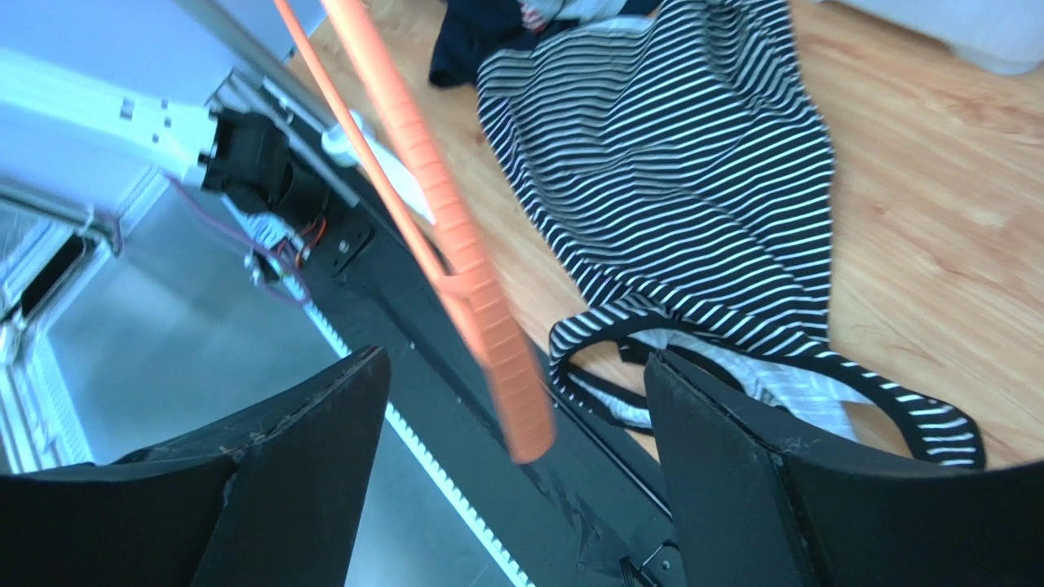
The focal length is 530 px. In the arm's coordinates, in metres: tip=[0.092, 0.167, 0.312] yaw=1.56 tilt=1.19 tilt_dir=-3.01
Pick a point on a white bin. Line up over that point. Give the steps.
White bin: at (991, 29)
Going straight down, the gripper lands at: (651, 412)
Error right in the image ~ 0.260 m
Error up in the image ~ 0.251 m
Image right, in the arm's axes = (cos(yaw), sin(yaw)) = (cos(1.56), sin(1.56)) = (0.011, 1.000)
Image up, in the arm's axes = (-sin(yaw), cos(yaw)) = (-1.000, 0.011)
Move = error right * image right + error up * image up = 0.260 * (0.011, 1.000) + 0.251 * (-1.000, 0.011) = (-0.248, 0.263) m
Goal = tip + move = (0.092, 0.167) + (-0.248, 0.263) = (-0.156, 0.430) m
Distance to move = sqrt((-0.248)**2 + 0.263**2) = 0.361 m
Lined up already (within 0.02 m)? 0.361 >= 0.02, so no
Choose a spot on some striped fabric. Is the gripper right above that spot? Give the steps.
Striped fabric: at (654, 127)
Going straight down, the gripper lands at: (651, 412)
Error right in the image ~ 0.025 m
Error up in the image ~ 0.252 m
Image right, in the arm's axes = (cos(yaw), sin(yaw)) = (cos(1.56), sin(1.56)) = (0.011, 1.000)
Image up, in the arm's axes = (-sin(yaw), cos(yaw)) = (-1.000, 0.011)
Move = error right * image right + error up * image up = 0.025 * (0.011, 1.000) + 0.252 * (-1.000, 0.011) = (-0.252, 0.028) m
Goal = tip + move = (0.092, 0.167) + (-0.252, 0.028) = (-0.160, 0.195) m
Distance to move = sqrt((-0.252)**2 + 0.028**2) = 0.254 m
Lined up (within 0.02 m)? 0.254 >= 0.02, so no
